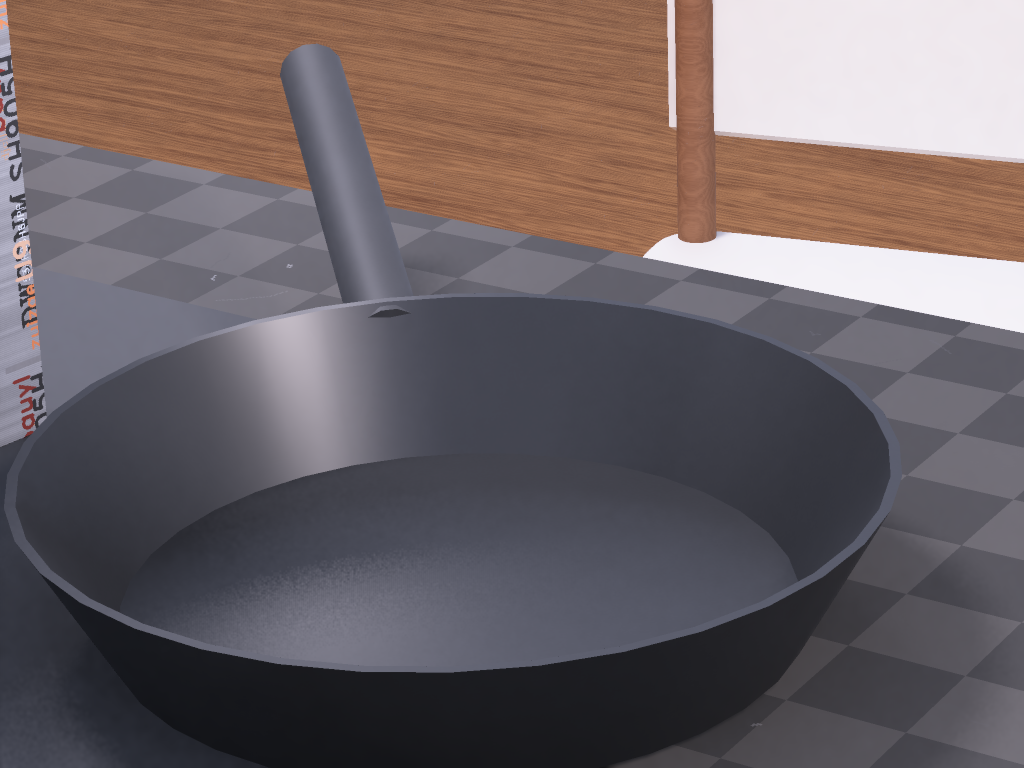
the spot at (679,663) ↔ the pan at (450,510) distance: 0.167 meters
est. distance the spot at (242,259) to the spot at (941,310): 1.157 meters
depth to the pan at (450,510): 0.943 meters
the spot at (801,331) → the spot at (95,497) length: 0.269 meters
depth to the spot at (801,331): 1.070 meters
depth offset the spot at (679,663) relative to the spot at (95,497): -0.122 meters
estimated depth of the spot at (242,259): 1.147 meters
